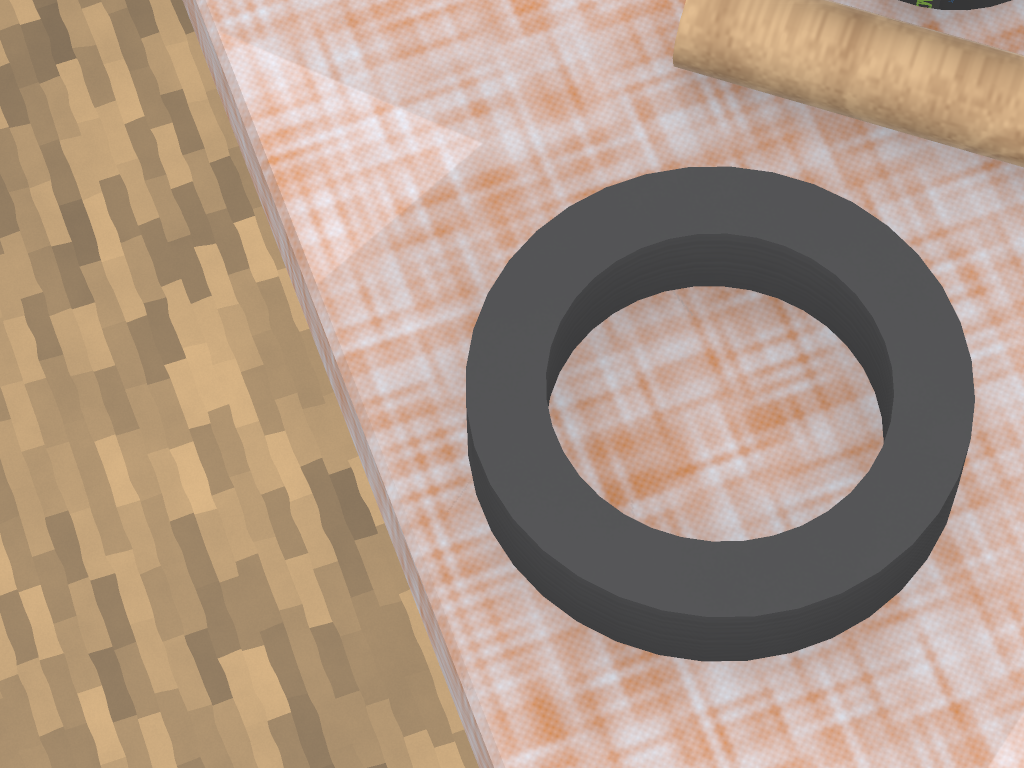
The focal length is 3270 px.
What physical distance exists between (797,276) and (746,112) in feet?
0.18

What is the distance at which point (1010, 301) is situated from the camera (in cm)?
75.0

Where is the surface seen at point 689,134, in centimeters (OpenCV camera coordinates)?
(4.2, -5.9, 77.2)

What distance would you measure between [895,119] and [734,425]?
83 mm

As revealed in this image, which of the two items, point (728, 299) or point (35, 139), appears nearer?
point (728, 299)

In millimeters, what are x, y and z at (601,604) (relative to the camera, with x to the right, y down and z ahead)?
(19, 47, 699)

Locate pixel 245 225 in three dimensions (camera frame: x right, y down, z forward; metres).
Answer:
(-0.127, -0.076, 1.559)

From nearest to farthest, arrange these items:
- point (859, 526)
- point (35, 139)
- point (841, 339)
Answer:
point (859, 526) → point (841, 339) → point (35, 139)

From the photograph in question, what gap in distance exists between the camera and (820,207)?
2.410 feet

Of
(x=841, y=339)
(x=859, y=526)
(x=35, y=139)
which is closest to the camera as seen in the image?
(x=859, y=526)

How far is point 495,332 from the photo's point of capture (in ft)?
2.36

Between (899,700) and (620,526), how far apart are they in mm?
72

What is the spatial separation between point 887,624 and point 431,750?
0.74 metres

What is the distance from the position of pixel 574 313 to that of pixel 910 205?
8.9 cm

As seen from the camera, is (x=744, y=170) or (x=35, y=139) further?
(x=35, y=139)

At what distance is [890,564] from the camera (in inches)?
27.35

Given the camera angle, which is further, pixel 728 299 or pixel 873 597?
pixel 728 299

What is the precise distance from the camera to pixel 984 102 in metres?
0.75

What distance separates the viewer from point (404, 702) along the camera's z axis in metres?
1.45

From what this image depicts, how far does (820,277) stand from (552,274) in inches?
2.37

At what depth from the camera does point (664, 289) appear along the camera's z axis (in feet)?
2.46

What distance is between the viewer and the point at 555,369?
28.94 inches

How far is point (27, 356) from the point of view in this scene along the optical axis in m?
1.53
